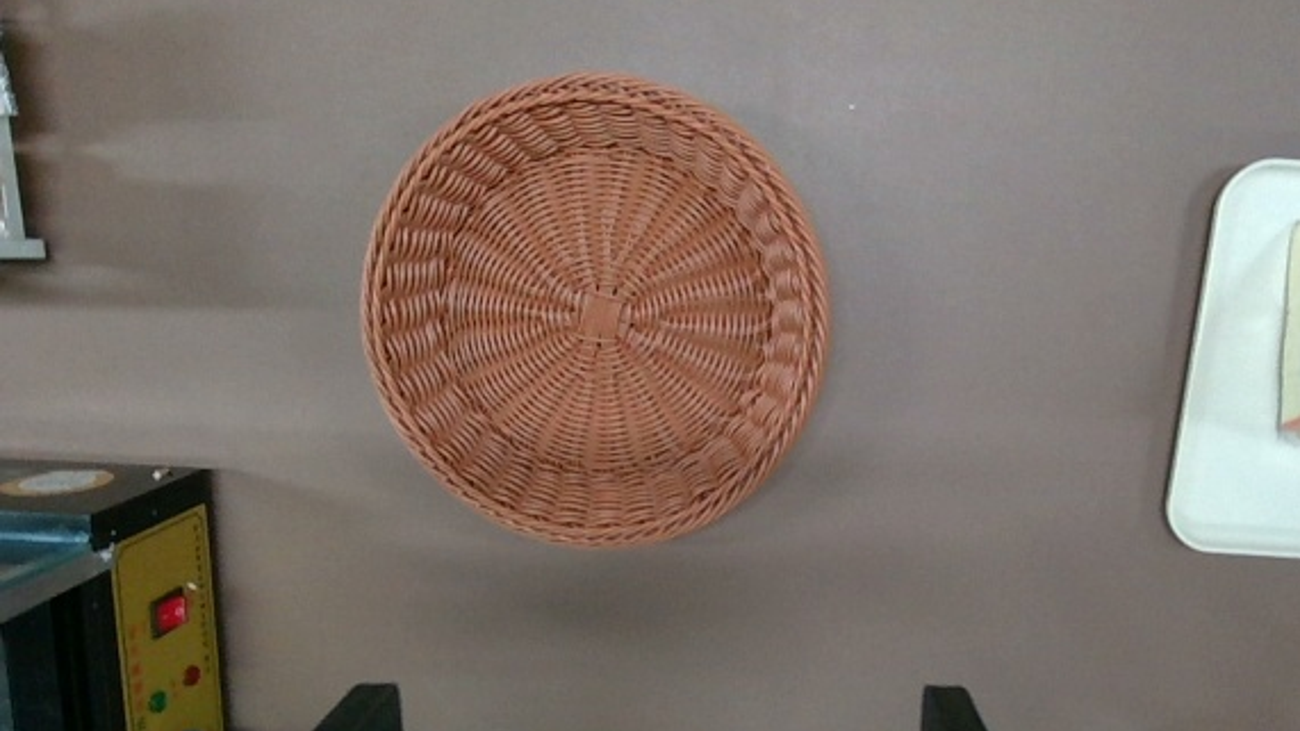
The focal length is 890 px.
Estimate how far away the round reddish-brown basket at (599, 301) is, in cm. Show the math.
Physical size ≈ 29.1 cm
Edge pixels: (595, 74), (595, 545)
Apparent size = 545 − 74 = 471 px
Depth = focal length × physical size ÷ apparent size = 890 × 29.1 ÷ 471 = 55.0 cm
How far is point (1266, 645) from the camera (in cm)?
63.3
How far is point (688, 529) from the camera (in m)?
0.57
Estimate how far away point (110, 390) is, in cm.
61.6
